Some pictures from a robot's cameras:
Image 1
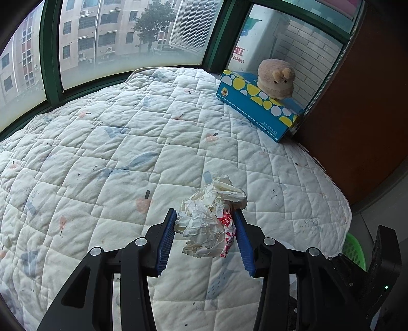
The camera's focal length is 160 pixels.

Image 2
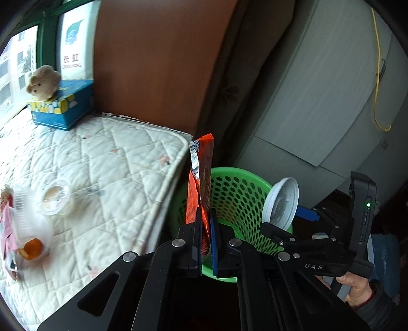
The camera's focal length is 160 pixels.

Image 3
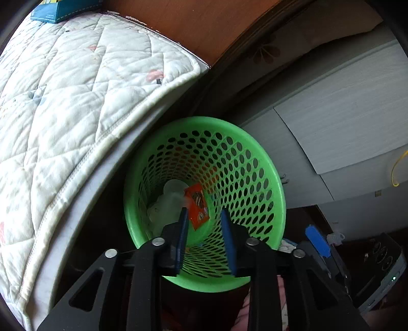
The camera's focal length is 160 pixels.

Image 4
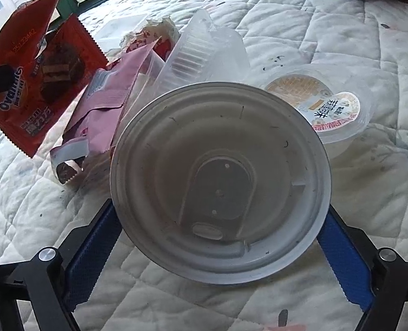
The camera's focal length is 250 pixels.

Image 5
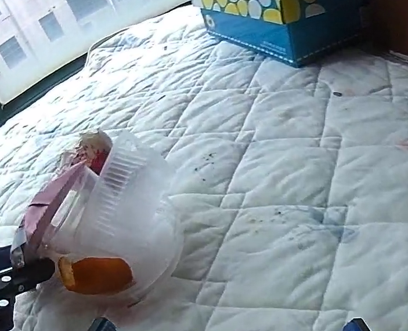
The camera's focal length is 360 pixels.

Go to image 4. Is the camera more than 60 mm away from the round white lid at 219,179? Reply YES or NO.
YES

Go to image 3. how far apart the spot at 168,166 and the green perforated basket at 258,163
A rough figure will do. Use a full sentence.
In the real scene, the spot at 168,166 and the green perforated basket at 258,163 are separated by 189 mm, point to point.

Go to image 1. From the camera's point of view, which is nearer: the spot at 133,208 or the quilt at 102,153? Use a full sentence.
Between the quilt at 102,153 and the spot at 133,208, the nearer to the camera turns out to be the spot at 133,208.

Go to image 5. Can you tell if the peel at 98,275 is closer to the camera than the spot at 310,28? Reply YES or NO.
YES

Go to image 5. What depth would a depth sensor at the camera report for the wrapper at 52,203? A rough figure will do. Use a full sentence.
The distance between the lens and the wrapper at 52,203 is 222 mm.

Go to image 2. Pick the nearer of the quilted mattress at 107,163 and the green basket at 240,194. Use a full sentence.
When the quilted mattress at 107,163 and the green basket at 240,194 are compared by distance to the camera, the closer is the quilted mattress.

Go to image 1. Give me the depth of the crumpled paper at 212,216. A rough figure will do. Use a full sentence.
The crumpled paper at 212,216 is at a depth of 103 mm.

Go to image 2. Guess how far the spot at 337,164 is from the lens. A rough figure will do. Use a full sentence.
The spot at 337,164 appears at a camera distance of 571 mm.

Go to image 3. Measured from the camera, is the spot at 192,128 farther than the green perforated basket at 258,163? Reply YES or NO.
NO

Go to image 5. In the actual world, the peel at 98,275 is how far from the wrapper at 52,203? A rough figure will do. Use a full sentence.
In the real scene, the peel at 98,275 and the wrapper at 52,203 are separated by 57 mm, point to point.

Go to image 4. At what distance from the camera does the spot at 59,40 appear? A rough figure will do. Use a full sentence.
The photo places the spot at 59,40 at a depth of 150 mm.

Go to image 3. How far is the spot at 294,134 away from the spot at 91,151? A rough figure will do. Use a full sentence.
From the spot at 294,134 to the spot at 91,151 it is 566 mm.

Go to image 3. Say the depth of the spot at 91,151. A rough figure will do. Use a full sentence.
From where the picture was taken, the spot at 91,151 is about 101 mm away.

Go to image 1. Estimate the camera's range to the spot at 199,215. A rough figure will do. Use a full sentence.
The spot at 199,215 has a depth from the camera of 104 mm.

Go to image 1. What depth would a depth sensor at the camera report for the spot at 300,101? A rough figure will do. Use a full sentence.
Measured from the camera, the spot at 300,101 is 850 mm away.

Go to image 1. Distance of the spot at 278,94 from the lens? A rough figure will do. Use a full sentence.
By my estimate, the spot at 278,94 is 286 mm from the camera.

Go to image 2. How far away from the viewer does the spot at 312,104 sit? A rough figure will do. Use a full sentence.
From the lens, the spot at 312,104 is about 417 mm away.

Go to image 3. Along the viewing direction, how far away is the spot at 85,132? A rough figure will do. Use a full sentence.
The distance between the lens and the spot at 85,132 is 100 mm.

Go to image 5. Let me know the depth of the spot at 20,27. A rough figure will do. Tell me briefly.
The spot at 20,27 sits 631 mm from the camera.

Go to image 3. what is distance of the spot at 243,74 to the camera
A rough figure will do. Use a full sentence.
The photo places the spot at 243,74 at a depth of 478 mm.

